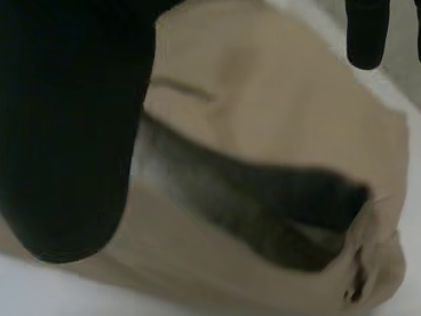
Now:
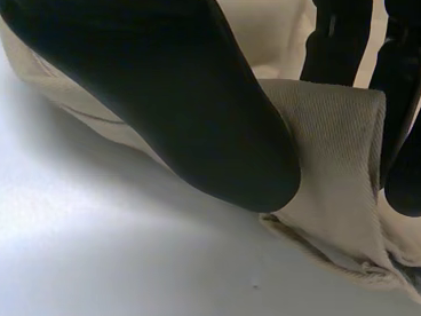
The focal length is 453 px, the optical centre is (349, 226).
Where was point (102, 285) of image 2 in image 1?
out of view
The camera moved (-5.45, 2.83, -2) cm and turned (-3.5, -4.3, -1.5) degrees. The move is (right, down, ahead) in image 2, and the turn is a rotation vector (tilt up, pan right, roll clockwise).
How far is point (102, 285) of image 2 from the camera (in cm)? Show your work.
Match in image 1: out of view, so can't triangulate
Depth ≈ 14.5 cm
